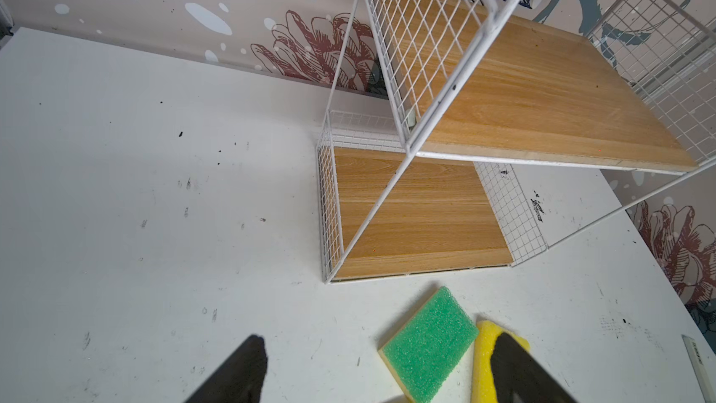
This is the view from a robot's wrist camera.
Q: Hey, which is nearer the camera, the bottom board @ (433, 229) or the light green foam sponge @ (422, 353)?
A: the light green foam sponge
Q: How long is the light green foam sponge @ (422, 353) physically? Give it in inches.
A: 4.6 inches
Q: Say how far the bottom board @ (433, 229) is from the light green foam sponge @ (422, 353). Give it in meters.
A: 0.160 meters
